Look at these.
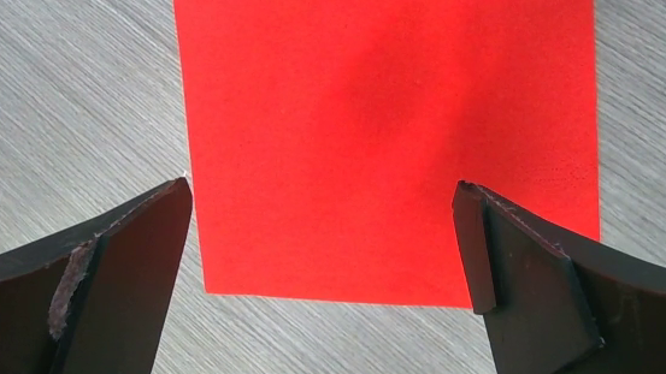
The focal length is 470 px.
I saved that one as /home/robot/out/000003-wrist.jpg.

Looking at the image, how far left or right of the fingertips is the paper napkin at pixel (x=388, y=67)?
3 centimeters right
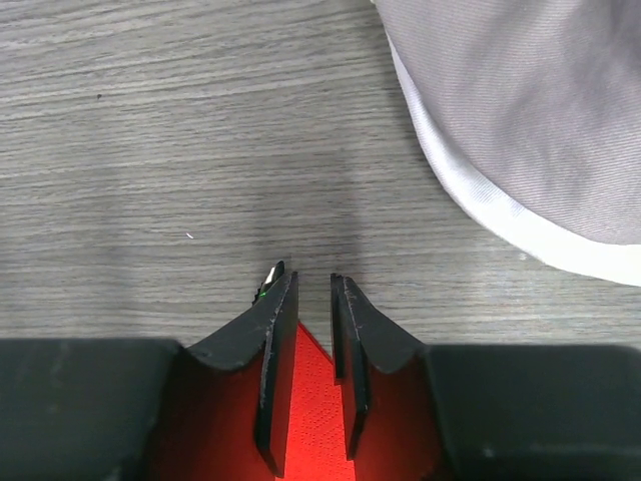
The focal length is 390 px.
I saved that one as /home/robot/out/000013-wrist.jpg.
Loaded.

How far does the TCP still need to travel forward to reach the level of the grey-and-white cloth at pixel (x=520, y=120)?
1 centimeter
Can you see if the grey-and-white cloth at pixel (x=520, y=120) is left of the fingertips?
no
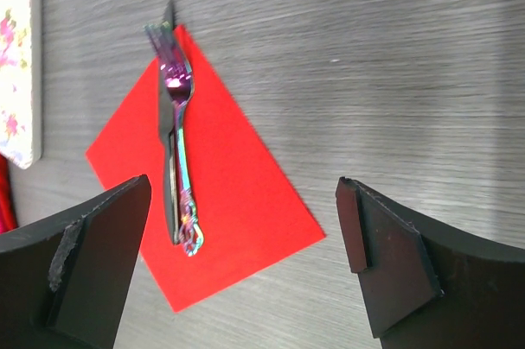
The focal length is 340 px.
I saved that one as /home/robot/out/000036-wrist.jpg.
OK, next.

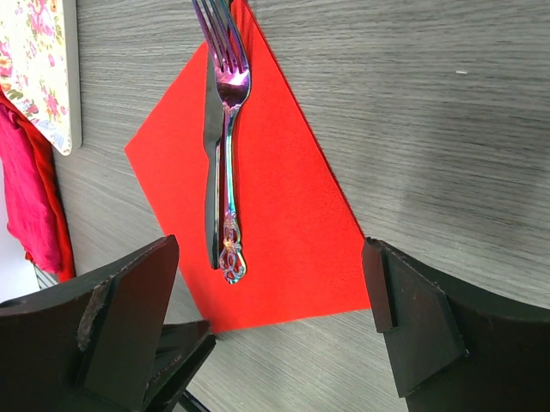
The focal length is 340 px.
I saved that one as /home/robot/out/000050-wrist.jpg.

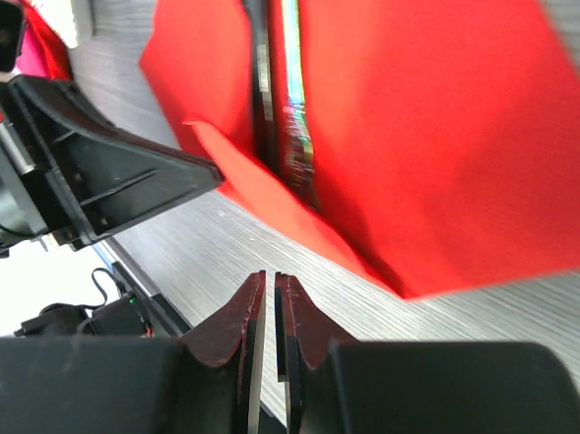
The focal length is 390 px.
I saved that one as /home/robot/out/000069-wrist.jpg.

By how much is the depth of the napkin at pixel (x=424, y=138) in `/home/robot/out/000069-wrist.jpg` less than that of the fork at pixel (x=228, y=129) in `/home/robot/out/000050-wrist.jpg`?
10 centimeters
